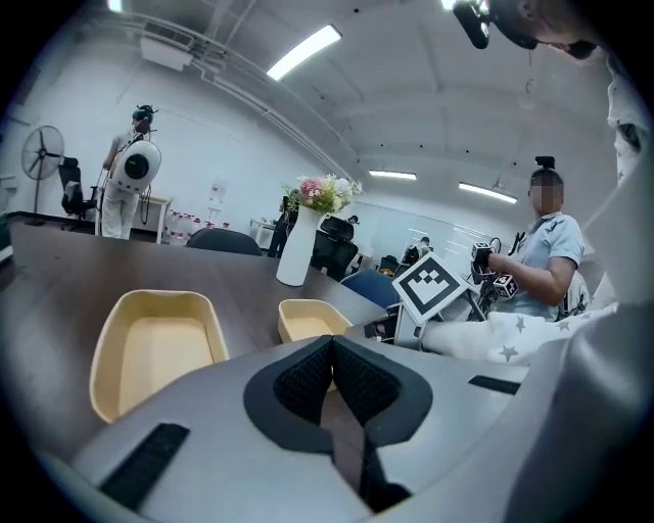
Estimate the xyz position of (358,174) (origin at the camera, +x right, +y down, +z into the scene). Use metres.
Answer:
(0.994, -2.877, 4.701)

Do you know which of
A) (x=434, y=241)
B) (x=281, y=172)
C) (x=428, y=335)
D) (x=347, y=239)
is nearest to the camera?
(x=428, y=335)

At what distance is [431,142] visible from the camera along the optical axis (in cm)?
251.7

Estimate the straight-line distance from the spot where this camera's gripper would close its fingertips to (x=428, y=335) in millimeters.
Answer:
105

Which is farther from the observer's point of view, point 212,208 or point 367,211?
point 367,211

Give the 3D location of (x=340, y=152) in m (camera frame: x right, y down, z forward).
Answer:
(0.359, -3.082, 3.882)

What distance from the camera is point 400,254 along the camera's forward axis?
4.106 metres

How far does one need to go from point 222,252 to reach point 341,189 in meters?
0.449

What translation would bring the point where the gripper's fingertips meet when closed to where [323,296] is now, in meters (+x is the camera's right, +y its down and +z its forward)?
(-0.022, 0.056, 0.350)

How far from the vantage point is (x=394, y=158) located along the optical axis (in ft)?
11.511

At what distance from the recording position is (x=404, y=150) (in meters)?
3.163

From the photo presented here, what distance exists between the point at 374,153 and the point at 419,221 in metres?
2.248

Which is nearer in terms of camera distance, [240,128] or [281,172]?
[240,128]

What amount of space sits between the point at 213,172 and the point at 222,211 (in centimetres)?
72.5

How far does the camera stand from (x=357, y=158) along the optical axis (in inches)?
138.19

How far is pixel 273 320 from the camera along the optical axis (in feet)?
0.879

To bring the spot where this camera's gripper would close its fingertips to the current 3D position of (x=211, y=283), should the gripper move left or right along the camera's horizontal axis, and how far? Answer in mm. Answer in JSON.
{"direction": "left", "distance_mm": 264}

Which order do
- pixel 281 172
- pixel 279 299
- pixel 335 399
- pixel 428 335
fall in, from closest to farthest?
pixel 428 335 → pixel 335 399 → pixel 279 299 → pixel 281 172

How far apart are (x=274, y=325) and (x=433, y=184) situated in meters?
5.237

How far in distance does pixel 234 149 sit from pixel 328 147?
7.784 ft

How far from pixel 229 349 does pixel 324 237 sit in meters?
1.384

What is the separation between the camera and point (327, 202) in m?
0.393

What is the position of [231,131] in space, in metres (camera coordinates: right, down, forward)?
(-1.725, -2.315, 2.007)

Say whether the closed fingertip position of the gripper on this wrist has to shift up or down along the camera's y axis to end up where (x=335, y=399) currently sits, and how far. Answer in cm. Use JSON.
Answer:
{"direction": "down", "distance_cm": 13.1}

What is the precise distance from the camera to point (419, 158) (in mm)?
2990

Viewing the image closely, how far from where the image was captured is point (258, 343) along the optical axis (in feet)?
0.659
